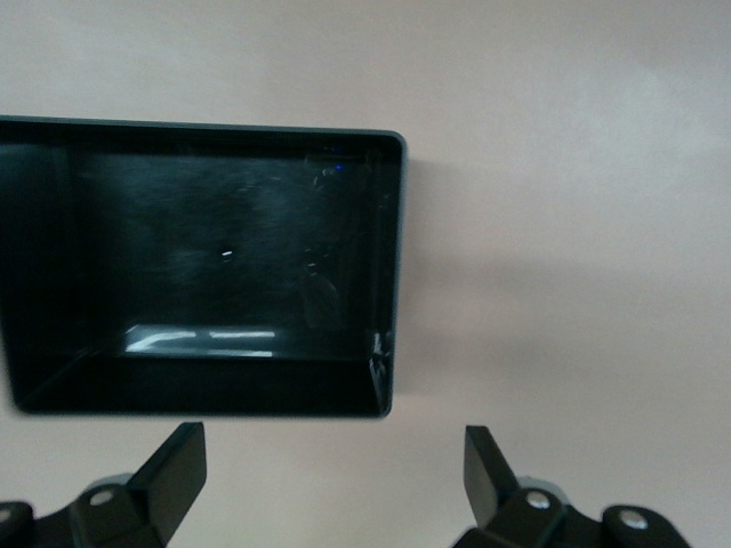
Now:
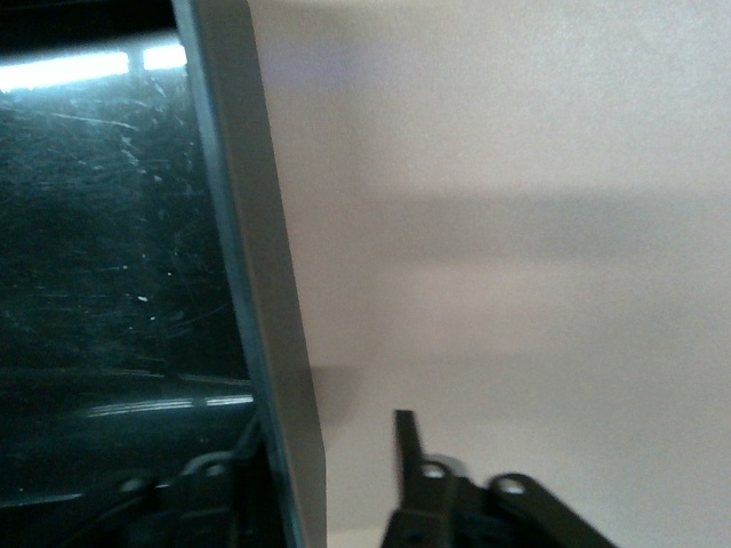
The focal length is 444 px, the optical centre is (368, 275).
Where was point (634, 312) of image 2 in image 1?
[520, 299]
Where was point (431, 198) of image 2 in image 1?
[441, 239]
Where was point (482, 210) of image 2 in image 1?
[461, 247]
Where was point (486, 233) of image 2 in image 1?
[462, 256]
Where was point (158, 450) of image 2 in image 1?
[300, 336]
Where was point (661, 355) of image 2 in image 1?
[531, 321]
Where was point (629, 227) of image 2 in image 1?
[521, 262]
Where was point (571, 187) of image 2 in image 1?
[498, 243]
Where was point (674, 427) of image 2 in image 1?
[535, 357]
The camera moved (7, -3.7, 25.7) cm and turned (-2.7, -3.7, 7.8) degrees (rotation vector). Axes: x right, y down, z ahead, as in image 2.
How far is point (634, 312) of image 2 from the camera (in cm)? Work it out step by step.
In image 1: (520, 299)
Lens distortion: small
Corrected for the turn = (520, 299) rotated by (2.7, 3.7, -7.8) degrees = (553, 255)
Shift in x = 553 - 634 = -81 px
Pixels from centre = 553 - 368 = 185 px
Depth = (focal length × move right - pixels from centre × move ahead) / shift = (444 × 7 - 185 × 25.7) / (-81) = (3108 - 4754.5) / (-81) = -1646.5 / (-81) = 20.3 cm
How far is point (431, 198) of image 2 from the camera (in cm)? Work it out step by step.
In image 1: (441, 239)
Lens distortion: small
Corrected for the turn = (441, 239) rotated by (2.7, 3.7, -7.8) degrees = (464, 206)
Shift in x = 464 - 431 = 33 px
Pixels from centre = 464 - 368 = 96 px
Depth = (focal length × move right - pixels from centre × move ahead) / shift = (444 × 7 - 96 × 25.7) / 33 = (3108 - 2467.2) / 33 = 640.8 / 33 = 19.4 cm
